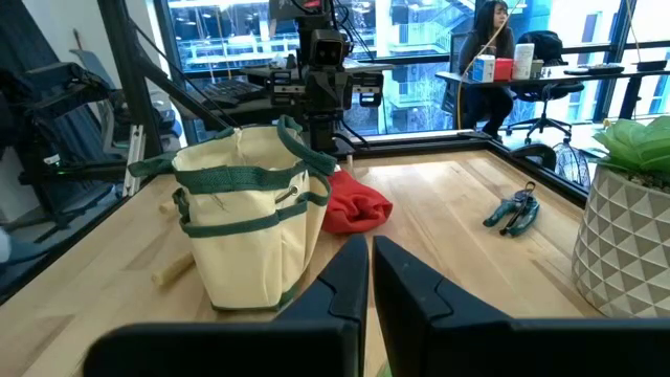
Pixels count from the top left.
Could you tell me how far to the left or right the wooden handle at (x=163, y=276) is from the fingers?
0.206 m left

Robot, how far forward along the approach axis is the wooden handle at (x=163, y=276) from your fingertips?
0.217 m

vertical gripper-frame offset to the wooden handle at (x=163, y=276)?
0.165 m down

